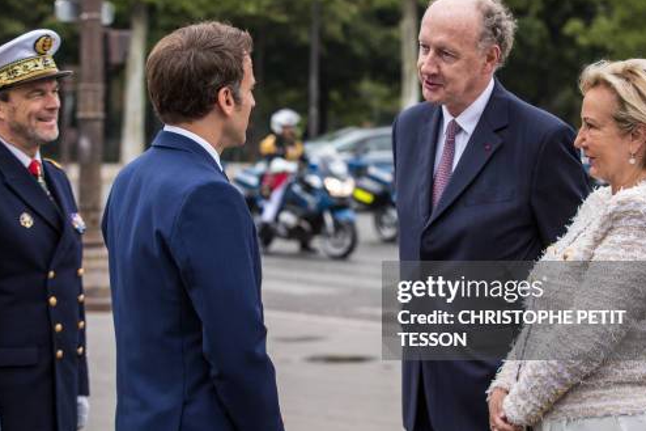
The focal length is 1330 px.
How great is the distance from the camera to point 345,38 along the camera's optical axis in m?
52.7

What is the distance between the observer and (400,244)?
12.6 feet

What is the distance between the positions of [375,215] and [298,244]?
1935 mm

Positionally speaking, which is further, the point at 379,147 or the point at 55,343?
the point at 379,147

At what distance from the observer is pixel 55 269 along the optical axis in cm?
409

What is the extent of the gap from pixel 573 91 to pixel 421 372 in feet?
167

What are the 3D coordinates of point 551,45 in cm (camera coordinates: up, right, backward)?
(671, 900, -5250)

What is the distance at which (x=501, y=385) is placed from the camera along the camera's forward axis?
3.29 m

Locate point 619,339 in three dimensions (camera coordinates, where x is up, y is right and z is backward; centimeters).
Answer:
(-29, 69, -308)

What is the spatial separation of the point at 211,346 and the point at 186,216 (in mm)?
303

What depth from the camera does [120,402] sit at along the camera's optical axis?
327 centimetres

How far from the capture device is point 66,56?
49216 millimetres

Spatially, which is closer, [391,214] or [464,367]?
[464,367]

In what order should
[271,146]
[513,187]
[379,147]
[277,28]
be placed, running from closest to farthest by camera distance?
1. [513,187]
2. [271,146]
3. [379,147]
4. [277,28]

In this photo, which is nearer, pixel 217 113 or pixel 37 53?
pixel 217 113

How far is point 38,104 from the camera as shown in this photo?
4.15 m

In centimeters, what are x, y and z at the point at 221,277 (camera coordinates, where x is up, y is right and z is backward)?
(-14, -23, -303)

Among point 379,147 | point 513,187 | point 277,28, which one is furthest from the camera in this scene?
point 277,28

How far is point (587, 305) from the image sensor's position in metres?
3.09

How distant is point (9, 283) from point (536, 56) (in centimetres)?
4945

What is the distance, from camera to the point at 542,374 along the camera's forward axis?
10.2 feet

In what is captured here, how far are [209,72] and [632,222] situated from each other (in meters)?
1.05

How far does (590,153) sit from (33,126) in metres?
1.79
